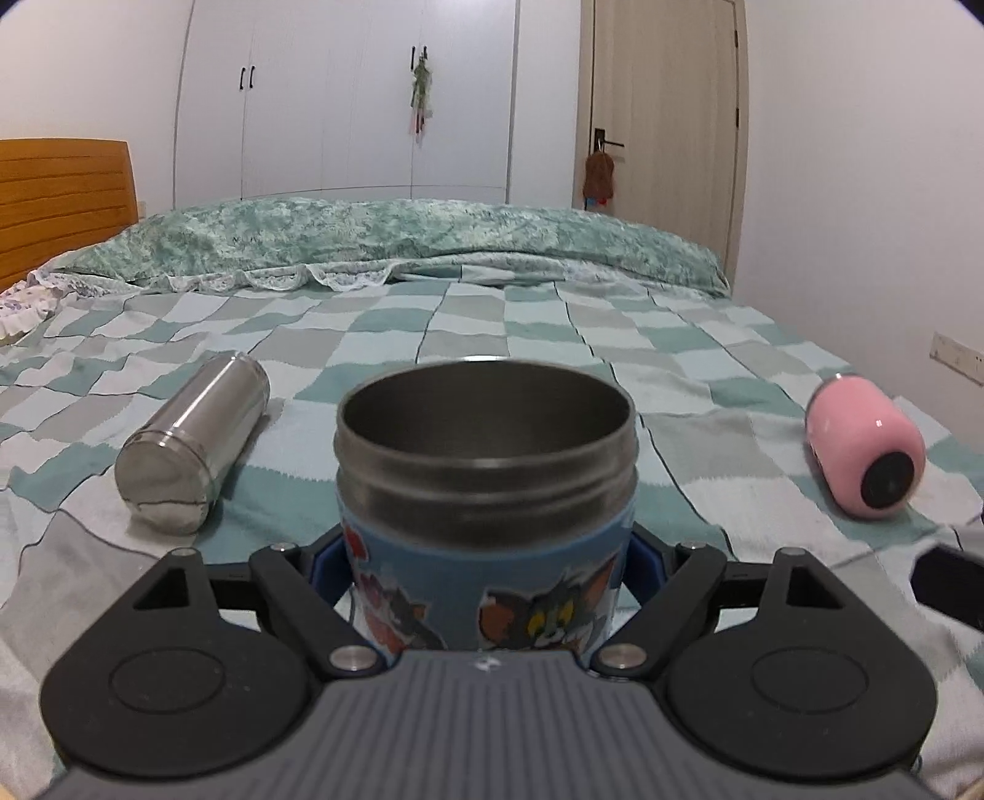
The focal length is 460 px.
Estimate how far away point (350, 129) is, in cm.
177.0
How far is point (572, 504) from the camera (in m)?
0.091
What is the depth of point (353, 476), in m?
0.097
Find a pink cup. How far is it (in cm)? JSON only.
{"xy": [869, 451], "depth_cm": 22.3}
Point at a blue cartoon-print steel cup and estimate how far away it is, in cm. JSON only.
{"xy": [486, 482], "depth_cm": 8.6}
